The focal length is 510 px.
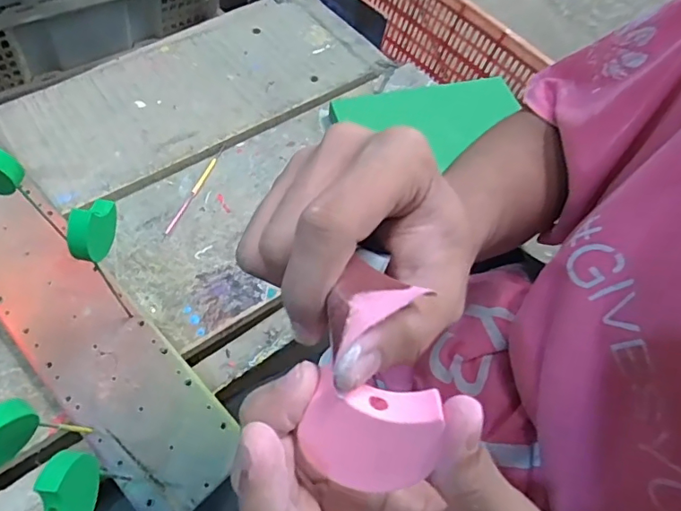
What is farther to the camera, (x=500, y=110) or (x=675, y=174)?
(x=500, y=110)

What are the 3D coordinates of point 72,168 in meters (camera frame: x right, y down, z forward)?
(-0.271, -0.087, 0.489)

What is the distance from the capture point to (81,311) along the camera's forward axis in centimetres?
40.0

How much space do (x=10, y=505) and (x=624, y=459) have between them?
1.331 ft

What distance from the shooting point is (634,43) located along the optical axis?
1.019 feet

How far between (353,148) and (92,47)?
74.7 cm

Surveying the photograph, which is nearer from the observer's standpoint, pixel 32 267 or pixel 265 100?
pixel 32 267

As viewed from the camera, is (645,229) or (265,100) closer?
(645,229)

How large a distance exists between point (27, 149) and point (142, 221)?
156mm

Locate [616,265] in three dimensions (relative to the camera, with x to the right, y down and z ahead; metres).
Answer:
(0.137, 0.005, 0.271)

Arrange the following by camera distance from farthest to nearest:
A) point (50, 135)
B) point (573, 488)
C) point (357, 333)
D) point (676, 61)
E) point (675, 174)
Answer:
point (50, 135), point (573, 488), point (676, 61), point (675, 174), point (357, 333)

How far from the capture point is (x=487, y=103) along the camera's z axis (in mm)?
581

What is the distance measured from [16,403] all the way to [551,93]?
38.8 centimetres

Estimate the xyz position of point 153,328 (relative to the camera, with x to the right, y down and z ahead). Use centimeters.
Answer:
(-15.3, 5.9, 40.6)

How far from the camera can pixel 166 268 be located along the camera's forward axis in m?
0.45

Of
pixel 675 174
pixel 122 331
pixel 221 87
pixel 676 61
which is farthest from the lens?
pixel 221 87

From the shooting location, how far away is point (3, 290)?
399mm

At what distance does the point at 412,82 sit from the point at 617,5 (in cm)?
193.5

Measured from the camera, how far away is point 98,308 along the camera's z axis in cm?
40.4

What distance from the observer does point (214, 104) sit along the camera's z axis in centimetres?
56.0

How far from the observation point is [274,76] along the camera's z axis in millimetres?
593

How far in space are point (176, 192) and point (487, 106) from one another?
352 mm

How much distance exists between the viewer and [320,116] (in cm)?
57.2
